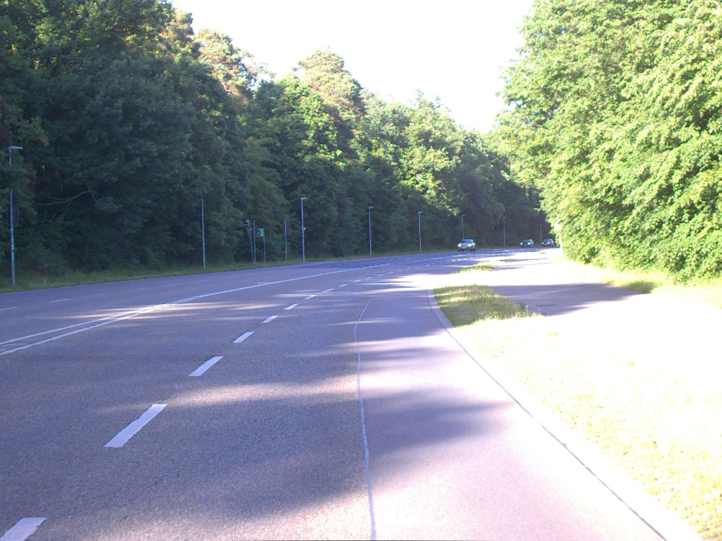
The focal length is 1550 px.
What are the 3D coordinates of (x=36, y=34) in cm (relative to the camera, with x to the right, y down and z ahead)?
(-1477, -1069, 7035)

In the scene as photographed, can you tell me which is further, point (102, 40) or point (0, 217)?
point (102, 40)

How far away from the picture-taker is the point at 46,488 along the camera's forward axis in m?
9.46

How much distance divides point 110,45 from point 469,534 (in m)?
64.8

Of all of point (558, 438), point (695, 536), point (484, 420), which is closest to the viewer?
point (695, 536)

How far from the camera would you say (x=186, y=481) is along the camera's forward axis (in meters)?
9.79

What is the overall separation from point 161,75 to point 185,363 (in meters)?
56.2

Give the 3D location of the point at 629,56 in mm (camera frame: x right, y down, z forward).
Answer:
(8697, -6900, 50199)

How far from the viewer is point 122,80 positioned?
6854cm

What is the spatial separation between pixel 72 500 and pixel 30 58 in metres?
57.9

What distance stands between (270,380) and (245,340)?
676 cm

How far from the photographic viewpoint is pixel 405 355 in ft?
66.7

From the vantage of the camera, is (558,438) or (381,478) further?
(558,438)

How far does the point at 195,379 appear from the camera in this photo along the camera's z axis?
16.5 meters

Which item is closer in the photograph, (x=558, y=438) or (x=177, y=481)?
(x=177, y=481)

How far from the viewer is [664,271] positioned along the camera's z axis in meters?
49.8

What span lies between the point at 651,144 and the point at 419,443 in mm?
33965

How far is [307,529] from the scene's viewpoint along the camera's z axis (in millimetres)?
8111

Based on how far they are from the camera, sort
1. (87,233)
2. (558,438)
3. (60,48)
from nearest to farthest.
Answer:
(558,438) < (60,48) < (87,233)

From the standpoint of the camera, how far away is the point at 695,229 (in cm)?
4066

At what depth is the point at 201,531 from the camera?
8.10 metres

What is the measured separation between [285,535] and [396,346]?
1425cm

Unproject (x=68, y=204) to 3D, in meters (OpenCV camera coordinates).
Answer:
(-14.36, -3.24, 75.85)
